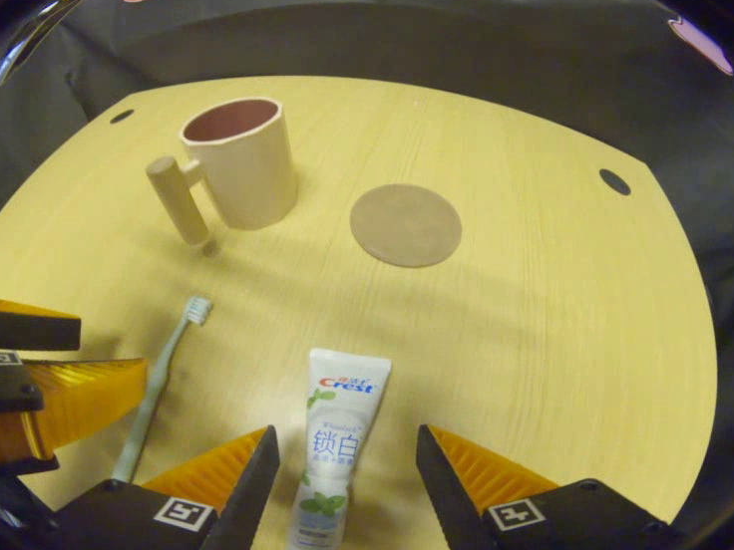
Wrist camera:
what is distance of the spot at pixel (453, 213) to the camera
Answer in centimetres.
27.7 centimetres.
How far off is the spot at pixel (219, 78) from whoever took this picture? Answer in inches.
Around 19.7 inches.
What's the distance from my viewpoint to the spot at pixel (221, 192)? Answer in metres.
Looks like 0.220 metres.
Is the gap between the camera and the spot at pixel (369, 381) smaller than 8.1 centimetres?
Nope
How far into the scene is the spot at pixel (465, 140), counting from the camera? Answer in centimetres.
It's roughly 35.2 centimetres from the lens.
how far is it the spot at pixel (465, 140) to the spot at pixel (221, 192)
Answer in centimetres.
They're about 29.0 centimetres apart.
